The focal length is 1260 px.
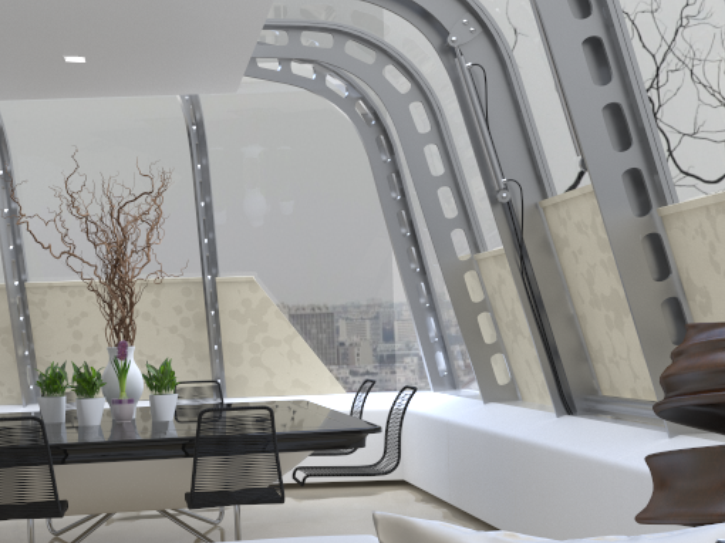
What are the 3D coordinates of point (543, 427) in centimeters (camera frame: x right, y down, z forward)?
(100, 86, 686)

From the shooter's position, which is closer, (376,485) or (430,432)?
(430,432)

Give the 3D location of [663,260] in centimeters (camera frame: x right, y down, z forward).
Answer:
(135, -5, 559)

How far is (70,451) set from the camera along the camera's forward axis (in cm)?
603

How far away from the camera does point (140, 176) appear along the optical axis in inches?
404

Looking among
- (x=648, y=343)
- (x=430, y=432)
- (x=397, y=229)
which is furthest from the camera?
(x=397, y=229)

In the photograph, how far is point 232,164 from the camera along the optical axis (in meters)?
10.2

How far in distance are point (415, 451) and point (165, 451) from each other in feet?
11.9

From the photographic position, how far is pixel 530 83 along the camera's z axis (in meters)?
6.70

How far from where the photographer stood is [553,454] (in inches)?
246

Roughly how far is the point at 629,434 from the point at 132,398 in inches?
118

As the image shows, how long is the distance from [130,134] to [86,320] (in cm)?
157

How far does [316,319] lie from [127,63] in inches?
127

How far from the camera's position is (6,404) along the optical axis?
35.1 feet

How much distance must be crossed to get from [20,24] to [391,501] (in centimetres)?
419

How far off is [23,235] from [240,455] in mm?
5214

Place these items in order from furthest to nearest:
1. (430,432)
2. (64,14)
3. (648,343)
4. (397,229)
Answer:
(397,229), (430,432), (64,14), (648,343)

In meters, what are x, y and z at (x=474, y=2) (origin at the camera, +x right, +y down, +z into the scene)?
(0.60, -1.44, 6.87)

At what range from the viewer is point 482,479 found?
24.9 feet

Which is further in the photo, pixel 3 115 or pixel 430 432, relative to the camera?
pixel 3 115

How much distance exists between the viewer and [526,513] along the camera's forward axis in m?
6.72

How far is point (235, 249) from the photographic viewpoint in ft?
33.9

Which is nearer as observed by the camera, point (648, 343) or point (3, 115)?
point (648, 343)
